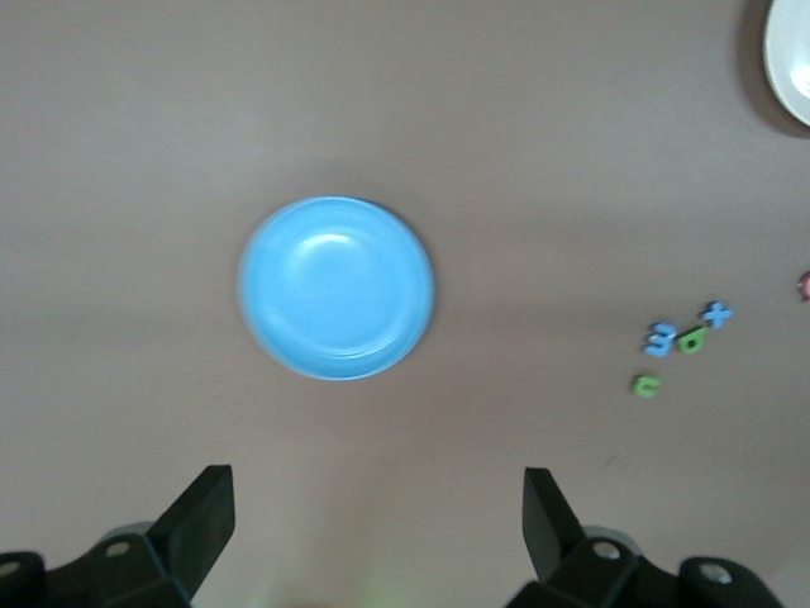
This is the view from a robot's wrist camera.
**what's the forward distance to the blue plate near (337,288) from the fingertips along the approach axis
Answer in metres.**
0.384 metres

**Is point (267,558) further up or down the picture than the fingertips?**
down

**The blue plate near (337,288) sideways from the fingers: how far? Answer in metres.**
0.069 metres left

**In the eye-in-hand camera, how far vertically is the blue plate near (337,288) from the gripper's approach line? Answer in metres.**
0.052 metres up

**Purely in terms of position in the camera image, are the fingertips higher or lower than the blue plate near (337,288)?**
lower

